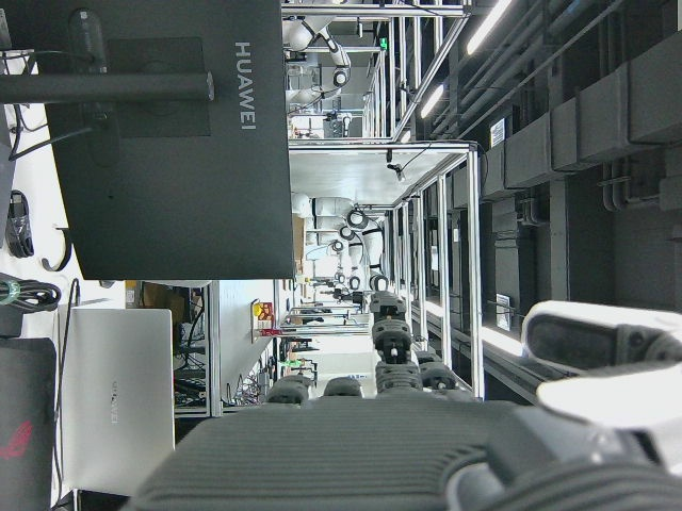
Say the depth of the monitor at [171, 129]. Tell me briefly.
The depth is 661 mm.
Between point [306, 411] and point [159, 108], which is nearer the lens? Tell me briefly.
Point [306, 411] is nearer.
how much further is point [107, 80] than point [609, 360] from the cam
Tell me briefly.
About 438 mm.
what's the real distance point [306, 411] to the monitor at [171, 129]
Tell me briefly.
My estimate is 635 mm.
Camera distance of point [556, 343]? Tell me briefly.
Depth: 155 mm.
Can you tell me whether point [149, 442] or point [374, 408] is closer to the camera? Tell me briefly.
Looks like point [374, 408].
Now find how far point [609, 360] is from point [374, 408]. Tell me briefly.
It comes to 74 mm.
